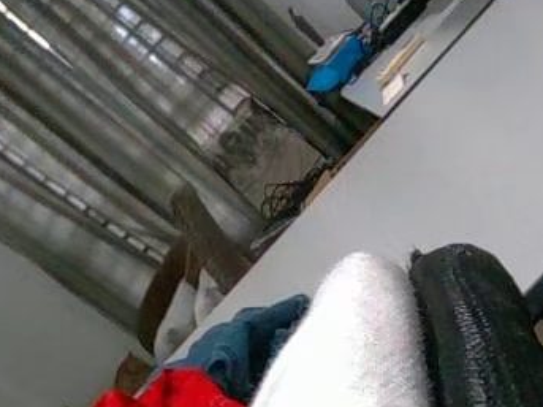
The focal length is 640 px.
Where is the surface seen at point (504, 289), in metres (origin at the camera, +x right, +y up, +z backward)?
(0.029, -0.011, -0.077)

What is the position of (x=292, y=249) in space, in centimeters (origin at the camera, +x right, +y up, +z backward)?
(3.1, -6.6, -91.5)

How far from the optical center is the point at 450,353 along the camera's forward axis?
68mm

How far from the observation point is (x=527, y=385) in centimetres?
6.0

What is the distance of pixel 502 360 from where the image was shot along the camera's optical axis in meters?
0.063

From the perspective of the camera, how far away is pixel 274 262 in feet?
3.122

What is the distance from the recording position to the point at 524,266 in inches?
15.15

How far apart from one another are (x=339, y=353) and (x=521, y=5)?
84.1cm

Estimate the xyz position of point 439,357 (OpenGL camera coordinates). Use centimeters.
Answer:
(1.9, -1.7, -6.9)

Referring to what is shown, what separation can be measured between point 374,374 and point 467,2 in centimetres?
119.3

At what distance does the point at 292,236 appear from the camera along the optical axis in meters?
0.977

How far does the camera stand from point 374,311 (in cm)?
7.6

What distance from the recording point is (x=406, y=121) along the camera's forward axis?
89.0 cm

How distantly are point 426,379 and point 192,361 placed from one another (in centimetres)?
67.5

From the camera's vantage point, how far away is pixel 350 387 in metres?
0.065
